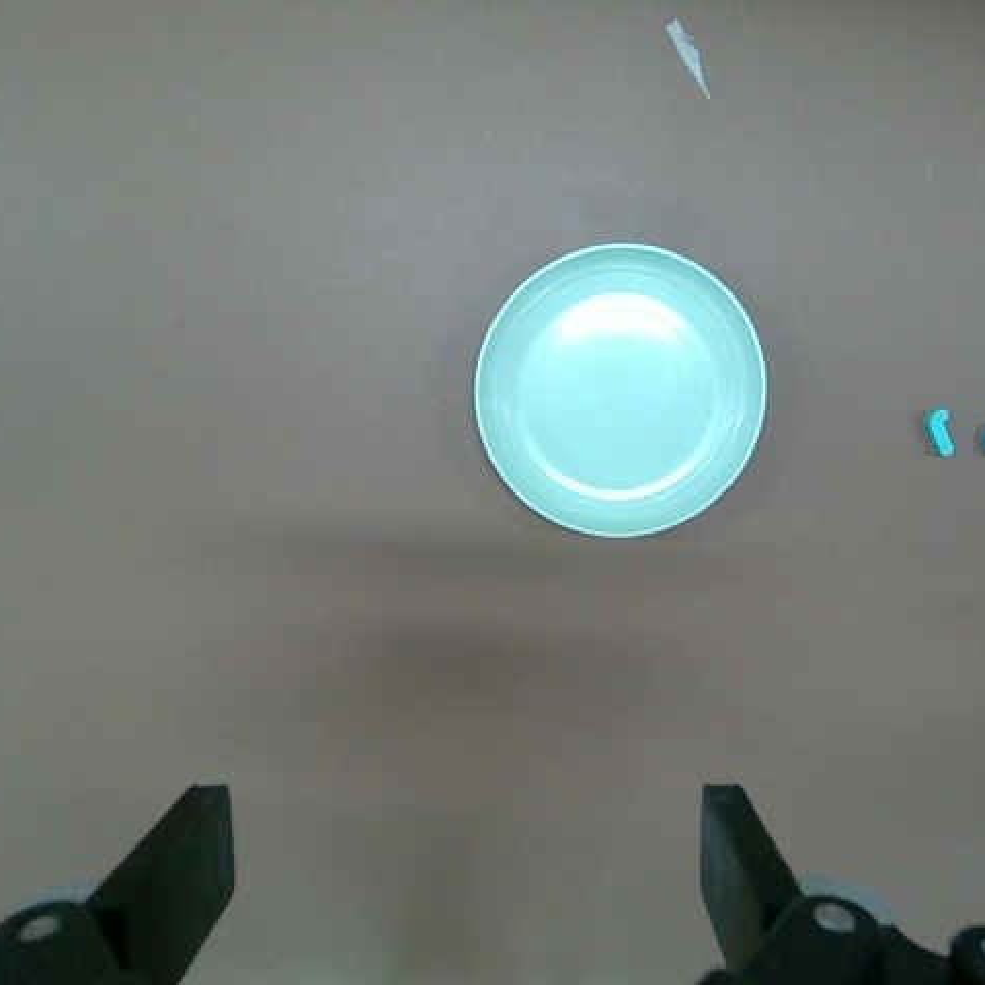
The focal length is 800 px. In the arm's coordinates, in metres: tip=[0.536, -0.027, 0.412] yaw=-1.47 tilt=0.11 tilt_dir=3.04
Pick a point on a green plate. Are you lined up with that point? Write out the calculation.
Green plate: pixel (620, 368)
Going straight down, the gripper lands at: (516, 478)
Gap right in the image ≈ 0.074 m
Gap up in the image ≈ 0.073 m
Image right, in the arm's axes = (cos(yaw), sin(yaw)) = (cos(-1.47), sin(-1.47)) = (0.101, -0.995)
Image up, in the arm's axes = (-sin(yaw), cos(yaw)) = (0.995, 0.101)
Move = gap right · image right + gap up · image up = 0.074 · (0.101, -0.995) + 0.073 · (0.995, 0.101) = (0.080, -0.066) m
Goal = tip + move = (0.536, -0.027) + (0.080, -0.066) = (0.616, -0.093) m
Distance to move = √(0.080² + (-0.066)²) = 0.104 m
Lined up (within 0.02 m)? 0.104 ≥ 0.02, so no
